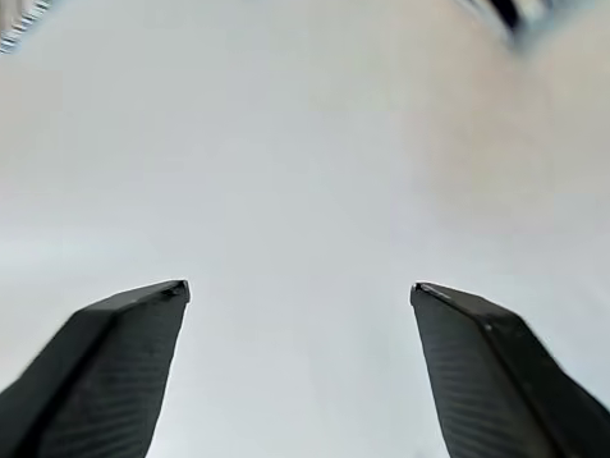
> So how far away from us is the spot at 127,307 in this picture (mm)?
71
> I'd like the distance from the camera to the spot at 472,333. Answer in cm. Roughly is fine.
6
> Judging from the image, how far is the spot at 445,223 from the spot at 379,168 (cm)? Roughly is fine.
3
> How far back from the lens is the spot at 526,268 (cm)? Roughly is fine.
10
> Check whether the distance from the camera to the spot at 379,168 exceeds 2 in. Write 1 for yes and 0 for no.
1
